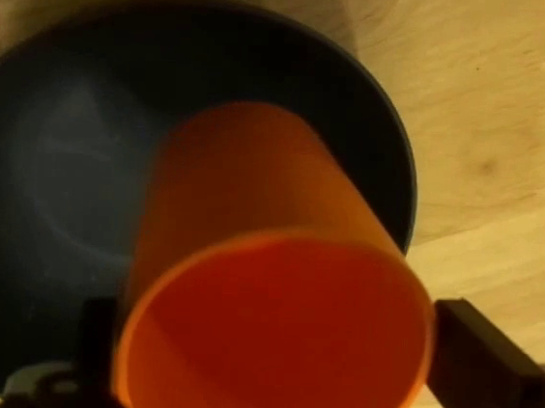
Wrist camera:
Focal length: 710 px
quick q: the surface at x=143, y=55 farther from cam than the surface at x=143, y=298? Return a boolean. True
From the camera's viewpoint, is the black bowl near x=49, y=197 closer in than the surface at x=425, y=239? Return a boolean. True
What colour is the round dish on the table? Black or very dark
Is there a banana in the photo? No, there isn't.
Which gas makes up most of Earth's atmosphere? Nitrogen
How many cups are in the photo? There is one cup.
